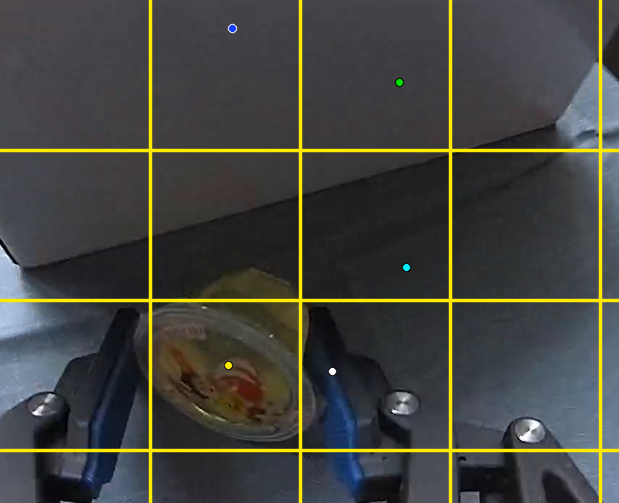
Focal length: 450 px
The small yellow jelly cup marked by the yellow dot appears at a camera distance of 10 centimeters.
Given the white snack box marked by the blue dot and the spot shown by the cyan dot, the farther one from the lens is the spot shown by the cyan dot.
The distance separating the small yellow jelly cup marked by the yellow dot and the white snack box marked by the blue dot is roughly 8 centimeters.
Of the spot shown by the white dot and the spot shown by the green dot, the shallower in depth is the spot shown by the white dot.
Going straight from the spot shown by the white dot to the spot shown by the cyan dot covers 7 centimeters.
